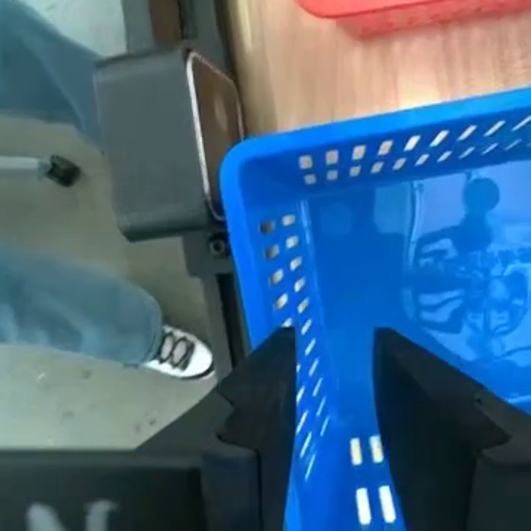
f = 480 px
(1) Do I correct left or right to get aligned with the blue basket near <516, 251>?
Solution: Right, I think.
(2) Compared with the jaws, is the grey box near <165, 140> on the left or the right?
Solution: Confirmed: left.
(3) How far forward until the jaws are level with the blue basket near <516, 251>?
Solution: Close to 6.0 cm.
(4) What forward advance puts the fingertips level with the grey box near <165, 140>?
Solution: It's 1.9 cm.
